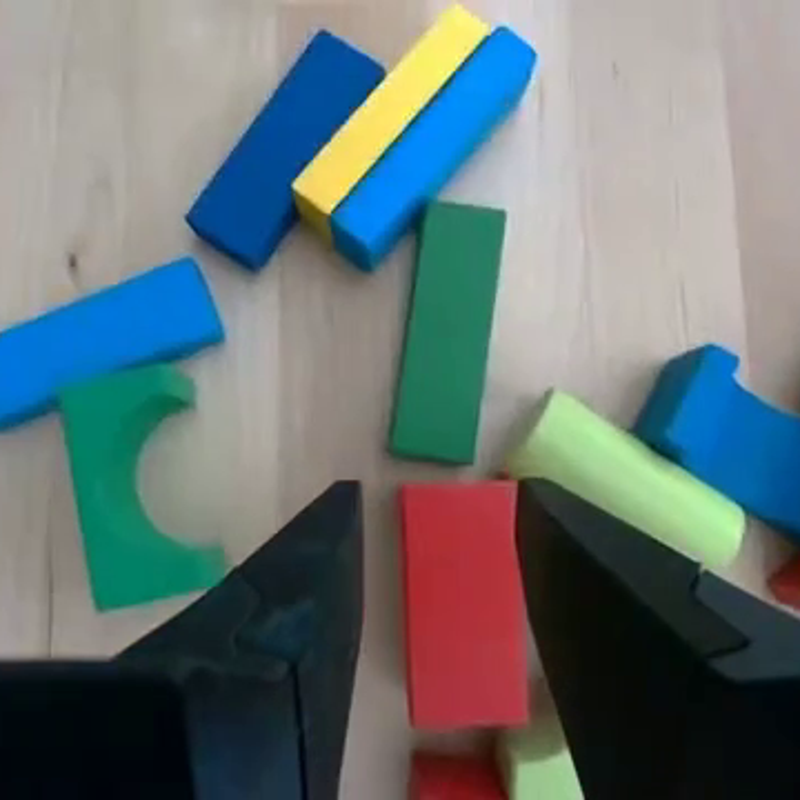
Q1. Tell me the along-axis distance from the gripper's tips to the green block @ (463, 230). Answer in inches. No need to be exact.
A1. 5 inches along the approach axis.

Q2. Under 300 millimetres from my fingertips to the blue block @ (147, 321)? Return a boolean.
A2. true

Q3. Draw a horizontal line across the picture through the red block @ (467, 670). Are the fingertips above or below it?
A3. In the picture, the fingertips are above the red block @ (467, 670).

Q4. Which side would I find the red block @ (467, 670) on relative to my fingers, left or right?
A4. Confirmed: right.

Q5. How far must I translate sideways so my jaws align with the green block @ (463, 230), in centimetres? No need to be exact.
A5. Maybe 2 centimetres to the right.

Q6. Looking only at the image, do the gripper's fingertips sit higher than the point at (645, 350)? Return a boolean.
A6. False.

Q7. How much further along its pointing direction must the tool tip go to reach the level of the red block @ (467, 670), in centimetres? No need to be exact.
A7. Approx. 5 centimetres.

